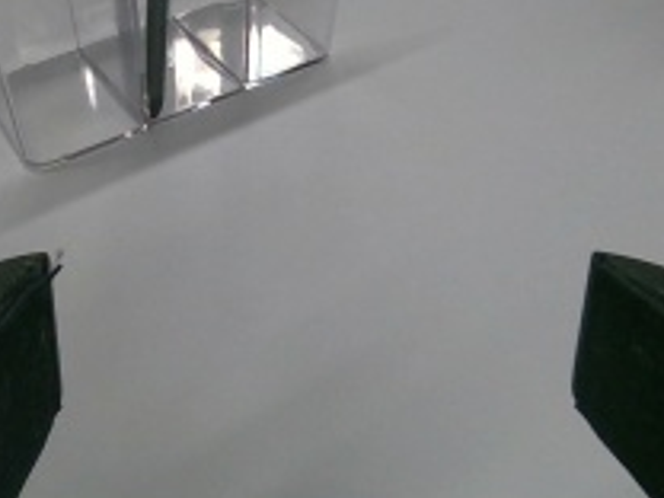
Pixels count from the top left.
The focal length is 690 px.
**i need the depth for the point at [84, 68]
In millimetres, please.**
203

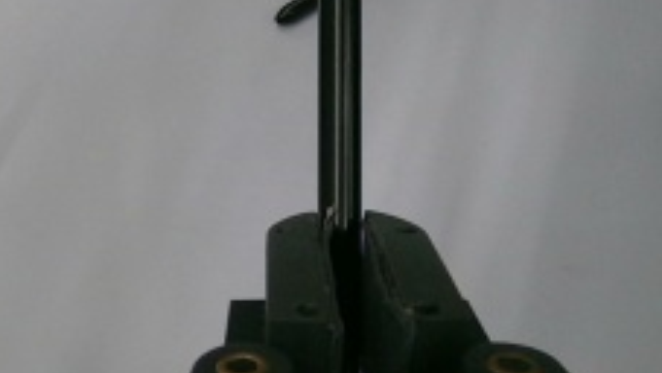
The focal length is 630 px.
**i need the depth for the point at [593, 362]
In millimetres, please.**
201

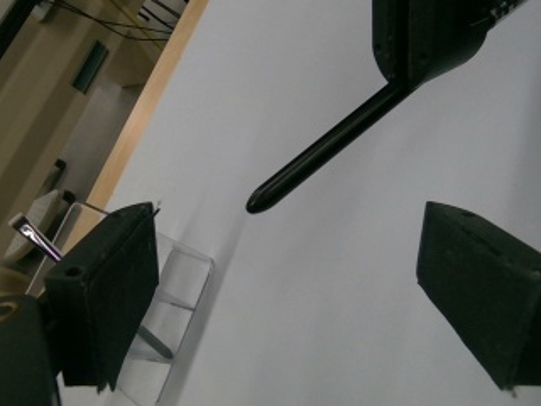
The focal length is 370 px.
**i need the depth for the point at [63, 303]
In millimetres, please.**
63

